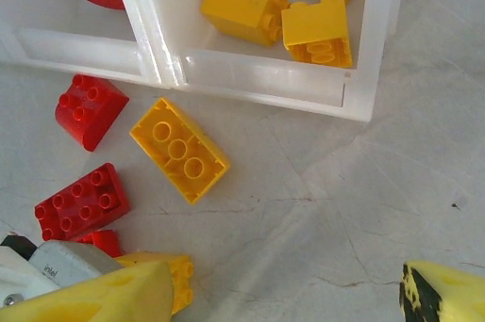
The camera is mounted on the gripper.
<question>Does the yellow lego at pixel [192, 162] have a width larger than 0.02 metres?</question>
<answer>Yes.</answer>
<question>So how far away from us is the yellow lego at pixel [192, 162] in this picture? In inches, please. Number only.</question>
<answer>8.7</answer>
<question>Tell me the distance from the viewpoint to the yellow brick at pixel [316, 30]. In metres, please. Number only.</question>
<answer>0.182</answer>
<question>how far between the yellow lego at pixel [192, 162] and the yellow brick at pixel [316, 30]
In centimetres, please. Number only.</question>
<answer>10.5</answer>
